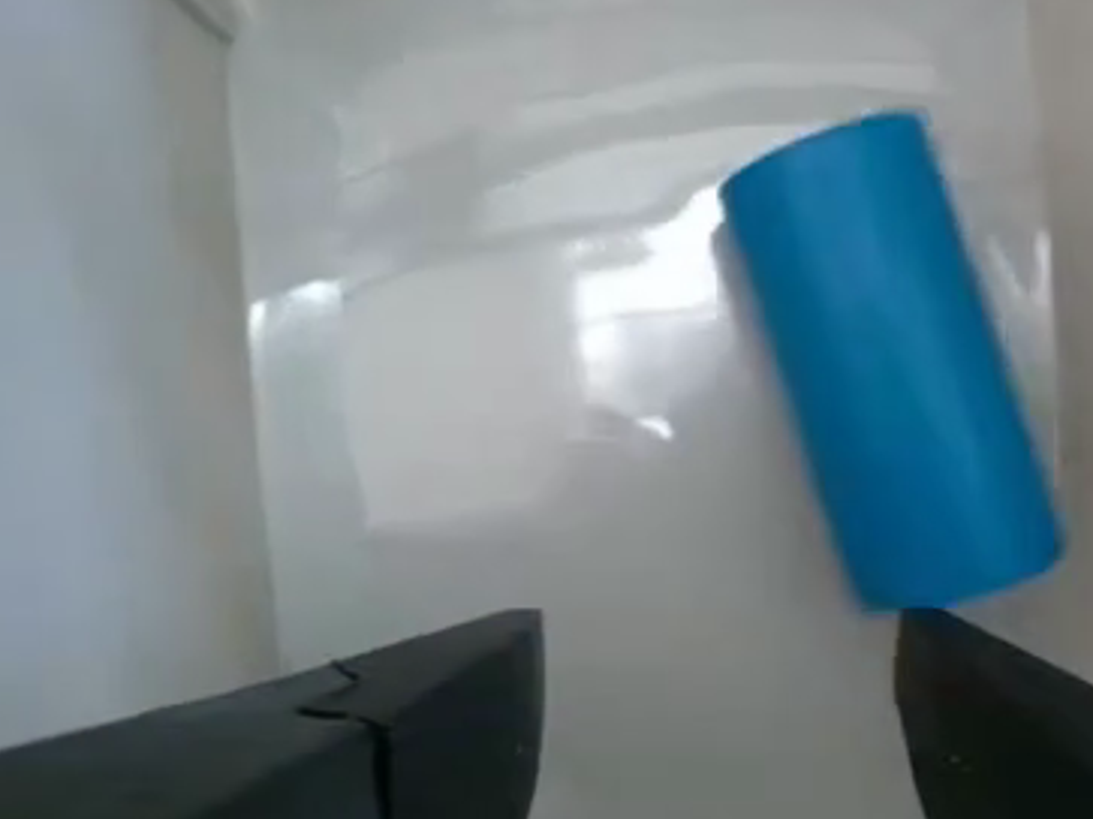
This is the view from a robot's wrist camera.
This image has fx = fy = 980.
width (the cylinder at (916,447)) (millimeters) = 28
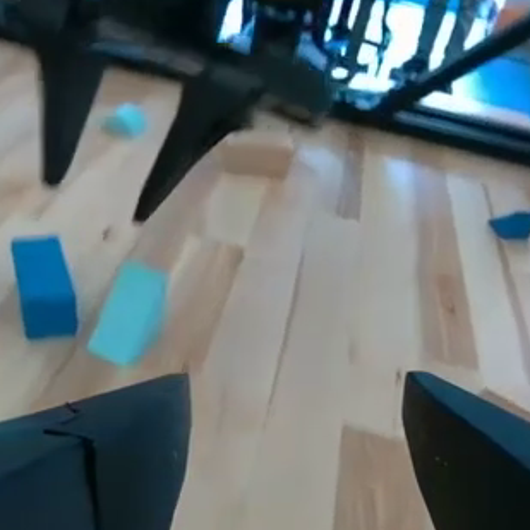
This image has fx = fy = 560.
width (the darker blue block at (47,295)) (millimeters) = 28
